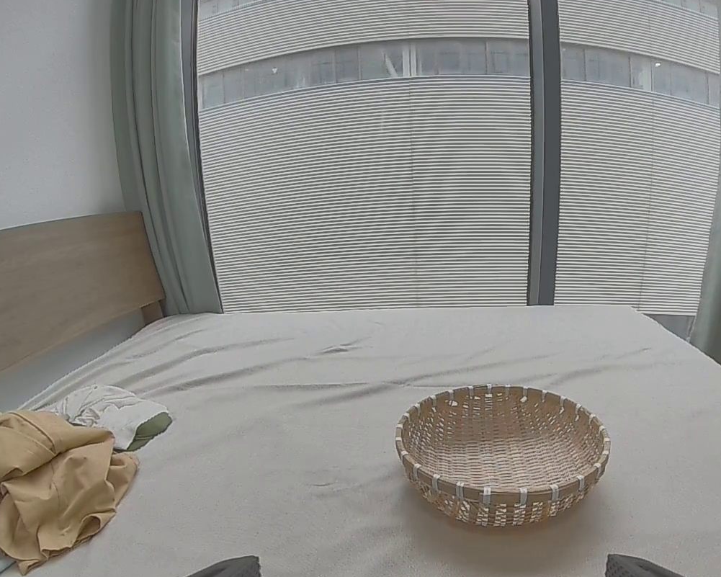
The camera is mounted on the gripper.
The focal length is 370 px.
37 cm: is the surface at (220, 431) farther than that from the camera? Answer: yes
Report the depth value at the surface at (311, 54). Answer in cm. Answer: about 145.5 cm
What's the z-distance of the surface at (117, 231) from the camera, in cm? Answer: about 142.0 cm
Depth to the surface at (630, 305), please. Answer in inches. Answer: about 49.7 in
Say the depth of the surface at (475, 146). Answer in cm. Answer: about 140.7 cm
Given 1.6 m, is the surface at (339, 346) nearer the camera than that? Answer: yes
